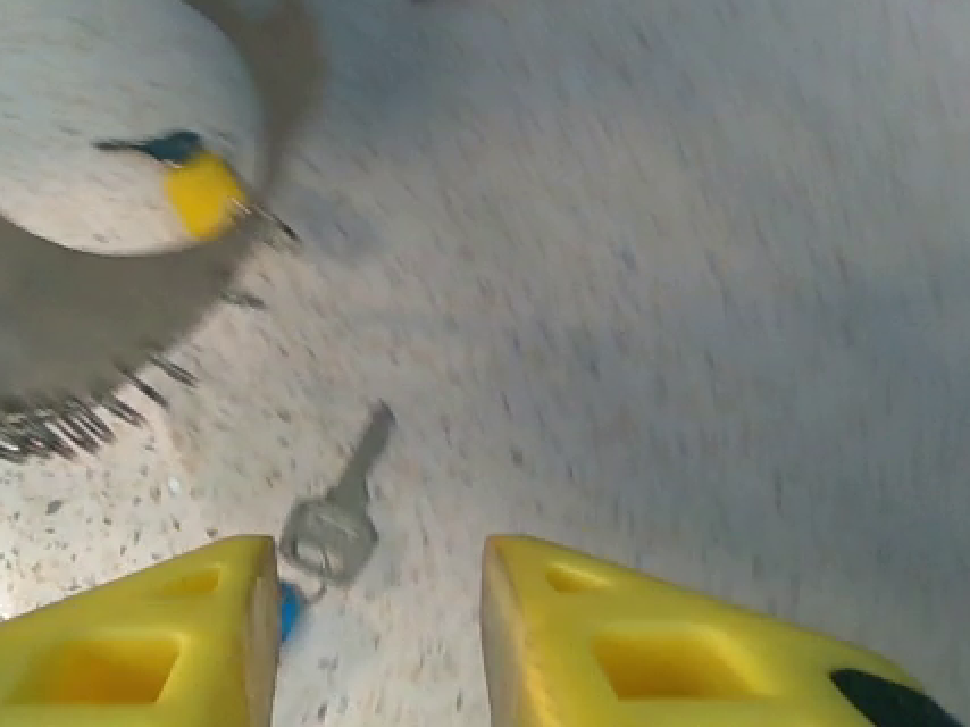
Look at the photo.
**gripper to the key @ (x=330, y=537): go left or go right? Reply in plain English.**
It's left for the key @ (x=330, y=537).

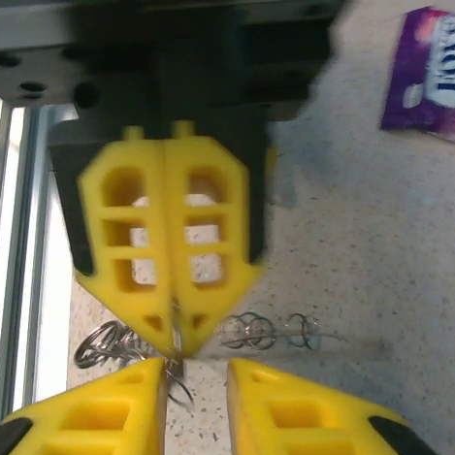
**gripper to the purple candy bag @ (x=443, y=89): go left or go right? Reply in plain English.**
It's right for the purple candy bag.

